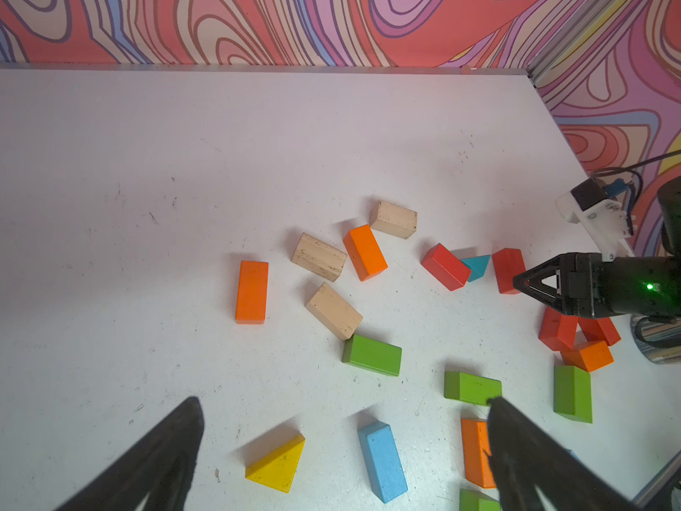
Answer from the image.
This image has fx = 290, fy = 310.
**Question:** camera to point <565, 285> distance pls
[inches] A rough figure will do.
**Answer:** 14

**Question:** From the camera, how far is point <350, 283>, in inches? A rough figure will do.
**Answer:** 14

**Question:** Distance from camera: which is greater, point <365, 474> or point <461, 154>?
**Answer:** point <461, 154>

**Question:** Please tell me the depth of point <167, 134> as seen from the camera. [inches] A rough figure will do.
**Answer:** 14

